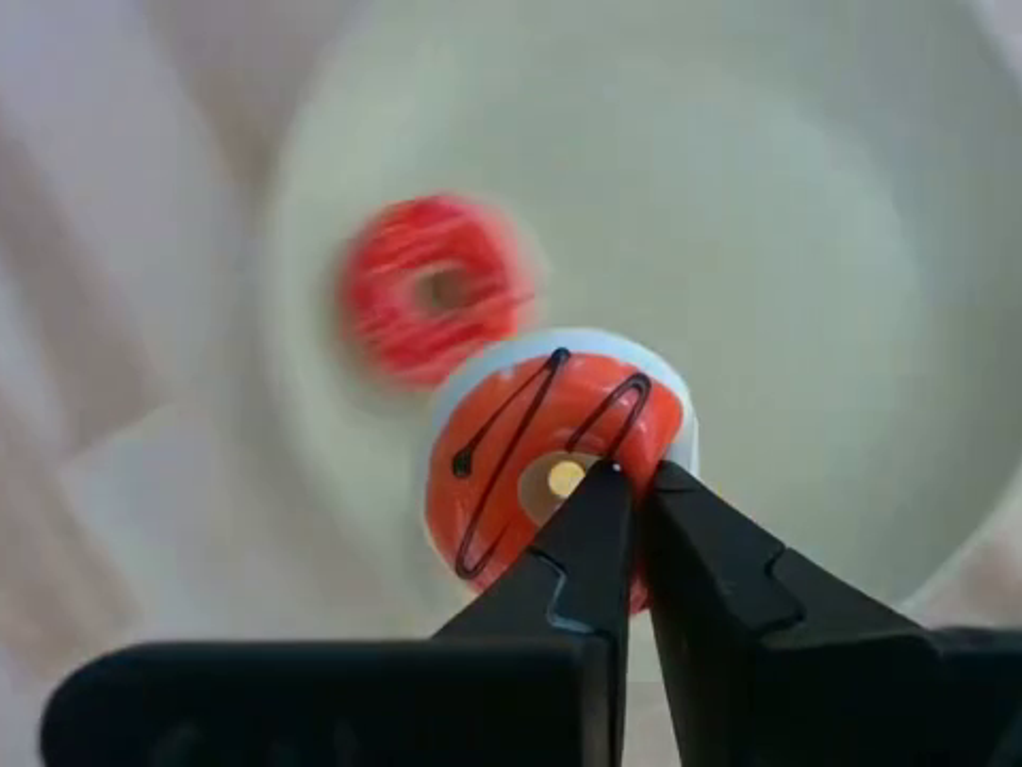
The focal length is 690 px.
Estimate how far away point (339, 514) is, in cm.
20.1
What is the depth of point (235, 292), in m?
0.199
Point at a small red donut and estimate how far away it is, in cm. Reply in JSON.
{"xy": [431, 248], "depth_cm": 17.9}
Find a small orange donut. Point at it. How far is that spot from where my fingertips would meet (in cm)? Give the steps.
Where the fingertips would meet: pixel (646, 500), depth ≈ 10.9 cm
Small orange donut: pixel (573, 403), depth ≈ 10.4 cm
Forward = object depth − fingertip depth = 10.4 − 10.9 = -0.5 cm
Right of the fingertips ≈ -1.1 cm
Down from the fingertips ≈ -1.5 cm
Straight-line distance = √(forward² + right² + down²) = √((-0.5)² + (-1.1)² + (-1.5)²) = 1.9 cm
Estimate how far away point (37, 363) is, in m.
0.200
